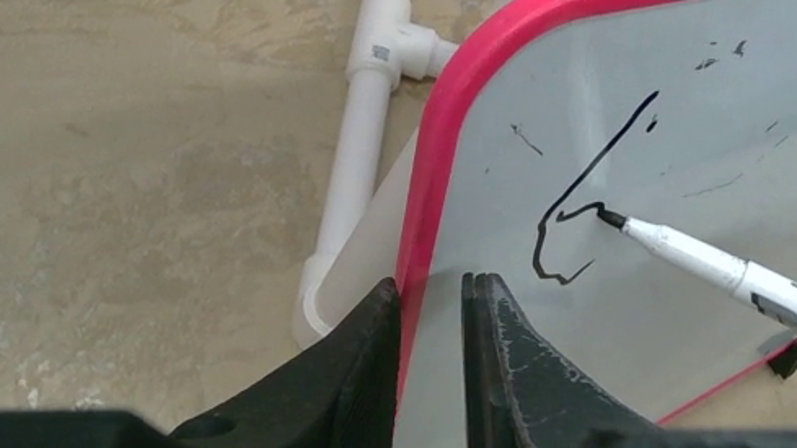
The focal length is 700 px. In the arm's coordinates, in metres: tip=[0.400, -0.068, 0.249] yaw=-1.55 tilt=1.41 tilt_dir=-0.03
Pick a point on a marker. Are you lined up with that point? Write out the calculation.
Marker: pixel (765, 289)
Where the gripper would land if lowered straight down: (442, 287)
Error right in the picture: about 0.081 m
Error up in the picture: about 0.009 m
Picture right, in the arm's axes = (cos(yaw), sin(yaw)) = (cos(-1.55), sin(-1.55)) = (0.021, -1.000)
Picture up, in the arm's axes = (-sin(yaw), cos(yaw)) = (1.000, 0.021)
Move = error right * picture right + error up * picture up = 0.081 * (0.021, -1.000) + 0.009 * (1.000, 0.021) = (0.011, -0.081) m
Target = tip + move = (0.400, -0.068) + (0.011, -0.081) = (0.411, -0.149) m
Distance to move = sqrt(0.011^2 + (-0.081)^2) = 0.082 m
Lined up (within 0.02 m)? 0.082 >= 0.02, so no
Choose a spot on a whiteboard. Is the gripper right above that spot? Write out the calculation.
Whiteboard: pixel (788, 109)
Where the gripper would land if lowered straight down: (442, 287)
Error right in the picture: about 0.093 m
Error up in the picture: about 0.060 m
Picture right, in the arm's axes = (cos(yaw), sin(yaw)) = (cos(-1.55), sin(-1.55)) = (0.021, -1.000)
Picture up, in the arm's axes = (-sin(yaw), cos(yaw)) = (1.000, 0.021)
Move = error right * picture right + error up * picture up = 0.093 * (0.021, -1.000) + 0.060 * (1.000, 0.021) = (0.062, -0.092) m
Target = tip + move = (0.400, -0.068) + (0.062, -0.092) = (0.462, -0.160) m
Distance to move = sqrt(0.062^2 + (-0.092)^2) = 0.111 m
Lined up (within 0.02 m)? 0.111 >= 0.02, so no
